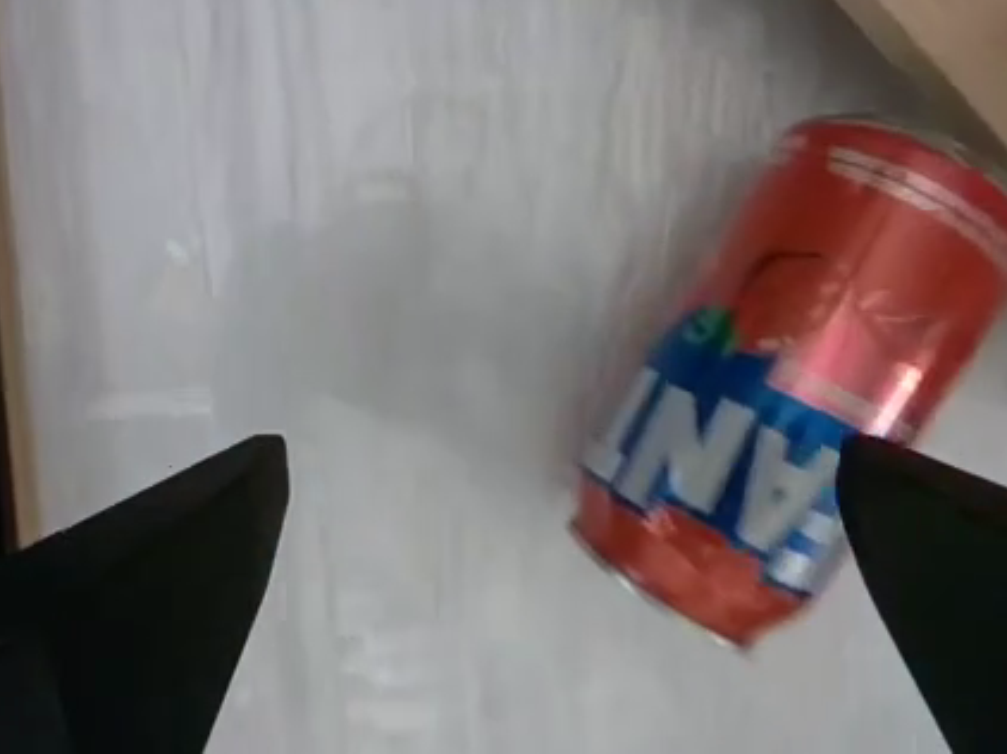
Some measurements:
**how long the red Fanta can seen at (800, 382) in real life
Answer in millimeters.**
I'd say 115 mm.

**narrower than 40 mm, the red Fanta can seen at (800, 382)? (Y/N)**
N

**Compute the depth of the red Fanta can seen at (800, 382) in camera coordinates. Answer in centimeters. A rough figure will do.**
The depth is 17 cm.

